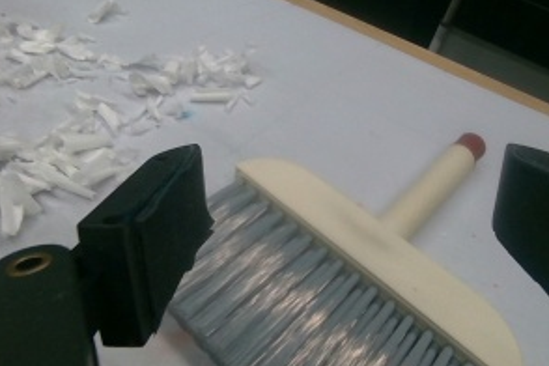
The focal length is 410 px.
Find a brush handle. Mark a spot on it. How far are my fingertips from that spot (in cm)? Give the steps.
Where the fingertips would meet: at (350, 180), depth ~ 11.2 cm
Brush handle: at (402, 219), depth ~ 24.2 cm
Ahead = object depth - fingertip depth = 24.2 - 11.2 = 13.0 cm
Right of the fingertips ~ 4.1 cm
Down from the fingertips ~ 3.1 cm
Total distance = sqrt(ahead**2 + right**2 + down**2) = sqrt(13.0**2 + 4.1**2 + 3.1**2) = 14.0 cm
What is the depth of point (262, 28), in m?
0.412
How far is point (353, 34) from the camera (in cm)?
46.2
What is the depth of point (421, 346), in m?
0.173
